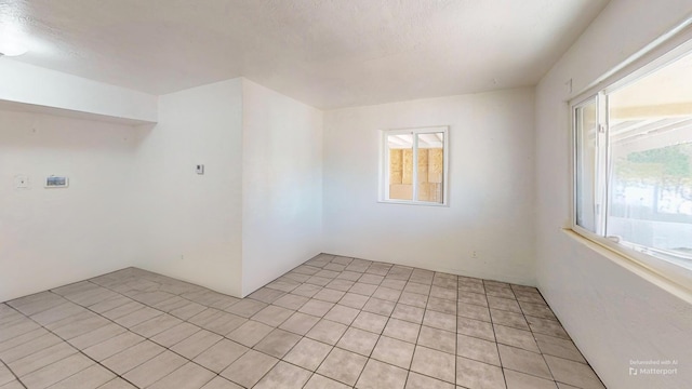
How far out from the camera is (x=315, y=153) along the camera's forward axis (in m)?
4.32

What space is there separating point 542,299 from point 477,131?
2.17 m

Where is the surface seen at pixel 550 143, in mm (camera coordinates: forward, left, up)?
(2656, -2159, 541)

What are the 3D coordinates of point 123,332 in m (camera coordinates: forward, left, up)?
(2.27, 2.00, -1.24)

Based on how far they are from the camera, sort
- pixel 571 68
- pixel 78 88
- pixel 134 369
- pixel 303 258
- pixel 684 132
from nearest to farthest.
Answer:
pixel 684 132, pixel 134 369, pixel 571 68, pixel 78 88, pixel 303 258

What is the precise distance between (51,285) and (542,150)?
241 inches

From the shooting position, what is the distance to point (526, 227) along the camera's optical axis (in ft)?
10.6

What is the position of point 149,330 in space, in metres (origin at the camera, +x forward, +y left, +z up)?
(2.30, 1.79, -1.24)

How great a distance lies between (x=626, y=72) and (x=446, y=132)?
2.05 m

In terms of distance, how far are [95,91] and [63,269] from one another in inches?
90.4

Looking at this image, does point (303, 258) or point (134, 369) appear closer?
point (134, 369)

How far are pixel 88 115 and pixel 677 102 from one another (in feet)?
16.9

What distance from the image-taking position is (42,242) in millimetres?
3072

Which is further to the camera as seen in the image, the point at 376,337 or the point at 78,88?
the point at 78,88

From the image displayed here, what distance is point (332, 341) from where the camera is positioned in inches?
84.1

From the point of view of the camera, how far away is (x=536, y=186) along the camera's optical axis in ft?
10.2

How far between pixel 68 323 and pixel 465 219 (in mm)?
4537

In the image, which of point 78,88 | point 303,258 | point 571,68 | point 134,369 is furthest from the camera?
point 303,258

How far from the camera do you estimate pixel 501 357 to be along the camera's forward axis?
6.42 ft

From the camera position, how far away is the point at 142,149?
372 cm

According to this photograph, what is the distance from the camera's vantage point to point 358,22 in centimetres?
181

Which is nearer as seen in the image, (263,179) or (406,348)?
(406,348)

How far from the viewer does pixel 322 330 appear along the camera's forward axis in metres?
2.30
